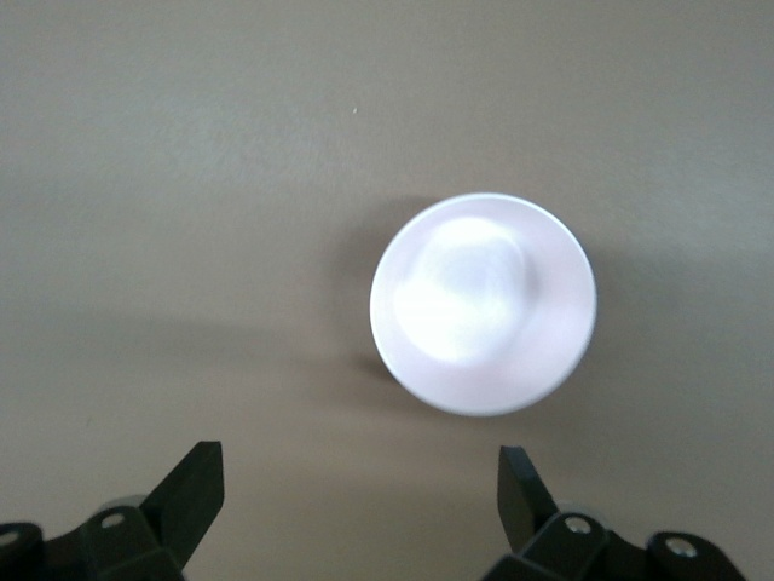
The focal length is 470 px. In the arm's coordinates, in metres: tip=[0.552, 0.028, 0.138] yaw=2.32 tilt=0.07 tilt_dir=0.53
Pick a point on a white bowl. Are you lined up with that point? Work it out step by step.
White bowl: at (485, 293)
Where the gripper would land: (378, 357)
Error right in the image ≈ 0.068 m
Error up in the image ≈ 0.043 m
Image right, in the arm's axes = (cos(yaw), sin(yaw)) = (cos(2.32), sin(2.32)) = (-0.681, 0.732)
Image up, in the arm's axes = (-sin(yaw), cos(yaw)) = (-0.732, -0.681)
Move = error right × image right + error up × image up = 0.068 × (-0.681, 0.732) + 0.043 × (-0.732, -0.681) = (-0.078, 0.020) m
Target = tip + move = (0.552, 0.028) + (-0.078, 0.020) = (0.474, 0.048) m
Distance to move = √((-0.078)² + 0.020²) = 0.081 m
Lined up (within 0.02 m)? 0.081 ≥ 0.02, so no
